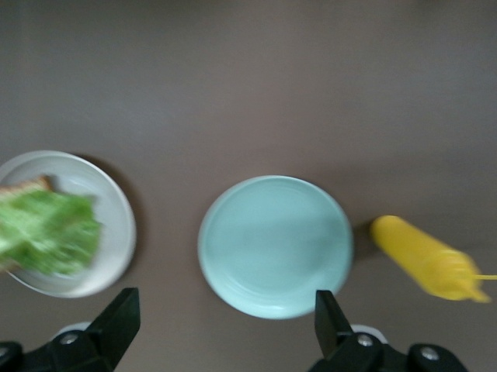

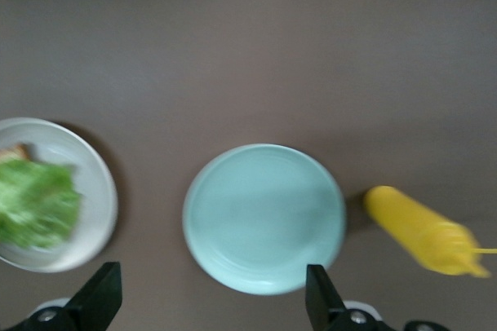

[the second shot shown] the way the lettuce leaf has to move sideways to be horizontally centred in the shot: right.
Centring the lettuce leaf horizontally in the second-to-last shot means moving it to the right.
